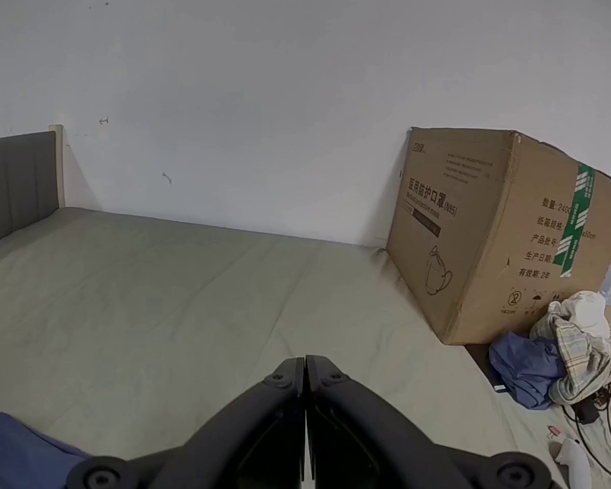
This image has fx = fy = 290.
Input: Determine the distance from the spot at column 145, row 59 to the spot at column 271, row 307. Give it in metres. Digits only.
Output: 1.059
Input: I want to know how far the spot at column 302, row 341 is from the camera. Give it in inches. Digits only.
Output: 22.6
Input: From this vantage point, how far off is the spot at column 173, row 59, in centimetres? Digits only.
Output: 90.0
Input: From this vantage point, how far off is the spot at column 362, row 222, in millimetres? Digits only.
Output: 1154
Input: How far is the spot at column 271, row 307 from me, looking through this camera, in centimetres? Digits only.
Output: 67.0
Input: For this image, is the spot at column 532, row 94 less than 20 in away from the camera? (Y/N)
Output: N
